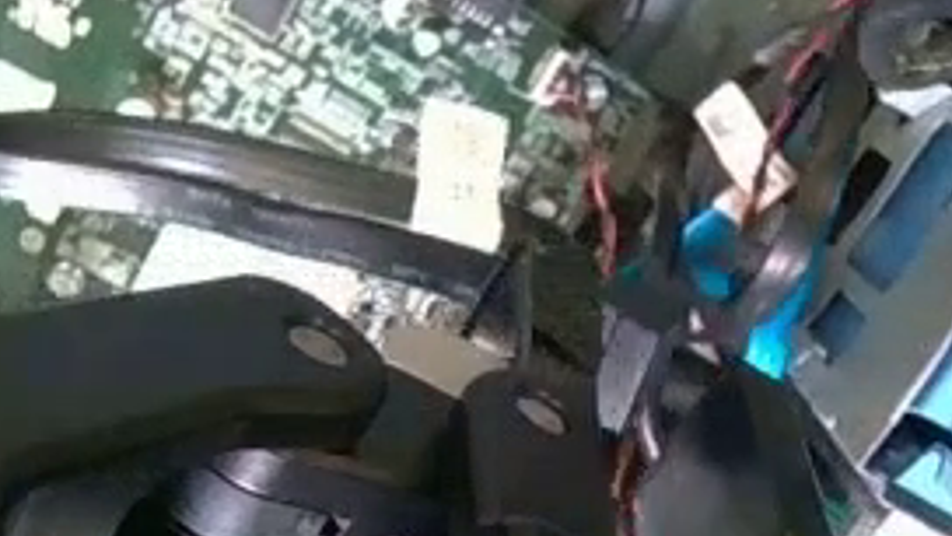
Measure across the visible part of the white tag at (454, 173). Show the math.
True size ≈ 1.2 cm
Endpoints: (417, 171), (500, 177)
Apparent size = sqrt((500 - 417)^2 + (177 - 171)^2) = 83 px
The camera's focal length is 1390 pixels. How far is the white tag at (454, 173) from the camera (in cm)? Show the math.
Depth = focal length * true size / apparent size = 1390 * 1.2 / 83 = 20.1 cm
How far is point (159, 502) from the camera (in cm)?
10.0
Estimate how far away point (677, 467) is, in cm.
14.4
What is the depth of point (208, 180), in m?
0.17
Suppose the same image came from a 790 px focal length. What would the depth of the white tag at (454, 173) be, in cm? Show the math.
Depth = focal length * true size / apparent size = 790 * 1.2 / 83 = 11.4 cm
